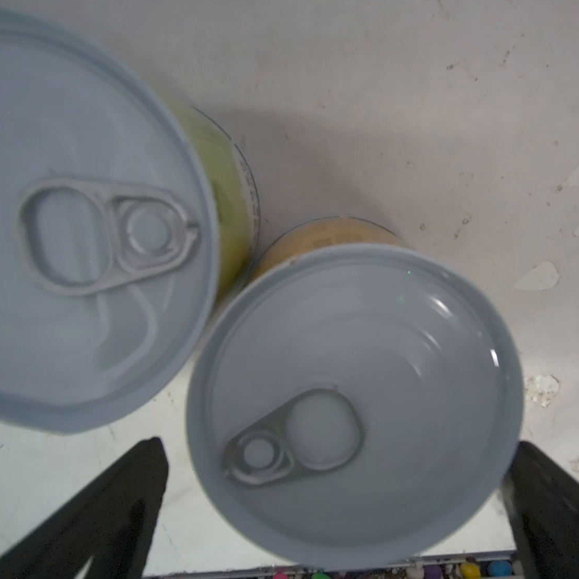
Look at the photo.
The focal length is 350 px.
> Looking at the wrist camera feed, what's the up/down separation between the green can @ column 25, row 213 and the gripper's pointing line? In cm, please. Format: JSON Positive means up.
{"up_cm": 6.6}
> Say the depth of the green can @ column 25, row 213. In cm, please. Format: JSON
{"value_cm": 6.5}
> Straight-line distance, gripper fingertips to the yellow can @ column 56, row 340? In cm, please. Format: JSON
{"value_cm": 7.2}
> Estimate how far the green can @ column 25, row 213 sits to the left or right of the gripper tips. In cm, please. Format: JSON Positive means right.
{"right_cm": -5.8}
